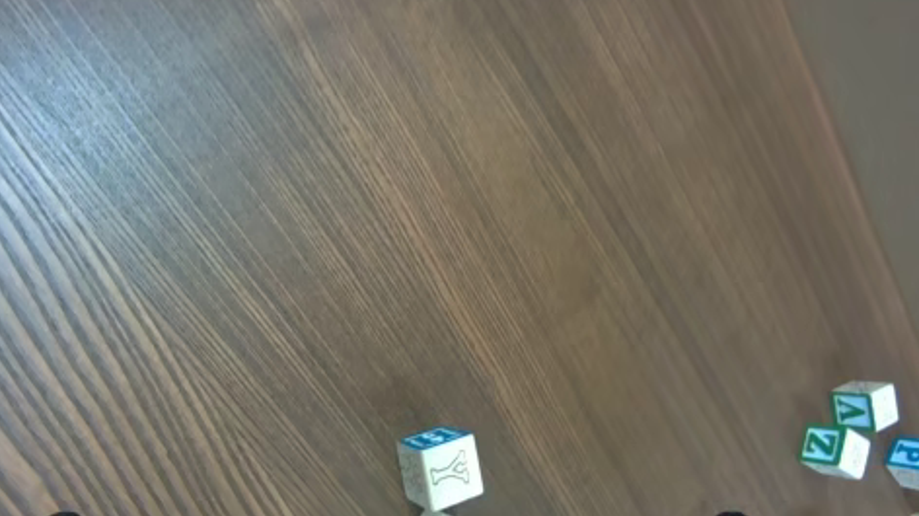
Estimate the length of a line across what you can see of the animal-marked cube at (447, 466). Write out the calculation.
Physical size ~ 3.7 cm
Opposite edges: (403, 476), (478, 460)
Apparent size = sqrt((478 - 403)**2 + (476 - 460)**2) = 77 px
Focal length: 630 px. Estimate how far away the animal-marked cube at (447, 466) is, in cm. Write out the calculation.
Distance from the camera = focal length * physical size / apparent size = 630 * 3.7 / 77 = 30.3 cm
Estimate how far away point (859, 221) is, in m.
0.50
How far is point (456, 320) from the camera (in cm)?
33.8
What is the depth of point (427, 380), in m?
0.33
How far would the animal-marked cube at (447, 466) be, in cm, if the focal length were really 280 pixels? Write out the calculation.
Distance from the camera = focal length * physical size / apparent size = 280 * 3.7 / 77 = 13.5 cm
